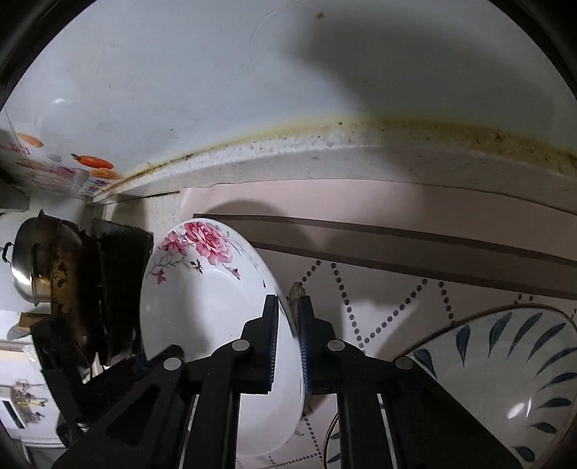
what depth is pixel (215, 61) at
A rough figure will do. Close to 6 centimeters.
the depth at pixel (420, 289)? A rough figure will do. Looks like 10 centimeters.
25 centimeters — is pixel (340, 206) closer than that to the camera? Yes
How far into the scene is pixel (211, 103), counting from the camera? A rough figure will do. About 10 centimeters from the camera.
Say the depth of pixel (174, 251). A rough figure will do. Looks like 18 centimeters.
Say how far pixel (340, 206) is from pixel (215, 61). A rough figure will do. Estimated: 11 centimeters.
